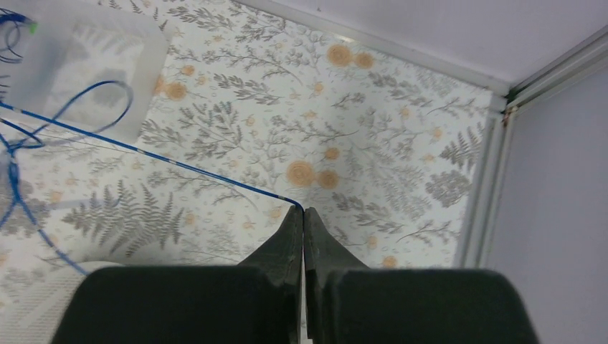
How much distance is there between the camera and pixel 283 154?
1.482 feet

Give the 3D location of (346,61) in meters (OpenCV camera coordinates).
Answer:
(0.063, -0.181, 0.491)

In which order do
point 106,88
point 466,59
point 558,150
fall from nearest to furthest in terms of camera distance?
1. point 558,150
2. point 106,88
3. point 466,59

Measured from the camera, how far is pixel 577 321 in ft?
1.019

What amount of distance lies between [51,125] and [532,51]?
0.698m

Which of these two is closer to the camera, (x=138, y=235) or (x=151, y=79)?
(x=138, y=235)

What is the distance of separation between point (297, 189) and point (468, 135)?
0.911 ft

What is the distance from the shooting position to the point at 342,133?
1.523ft

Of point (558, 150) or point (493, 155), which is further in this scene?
point (493, 155)

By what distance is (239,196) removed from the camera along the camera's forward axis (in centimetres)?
43.4

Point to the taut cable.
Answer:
(179, 165)

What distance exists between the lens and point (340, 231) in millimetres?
433

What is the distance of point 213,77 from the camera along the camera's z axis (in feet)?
1.542

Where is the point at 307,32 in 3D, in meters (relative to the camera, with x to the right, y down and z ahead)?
(0.002, -0.230, 0.498)

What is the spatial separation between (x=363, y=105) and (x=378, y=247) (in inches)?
8.39

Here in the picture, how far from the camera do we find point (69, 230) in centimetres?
40.9

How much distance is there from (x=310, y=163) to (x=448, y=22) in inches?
11.24

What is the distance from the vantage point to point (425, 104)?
48.4cm
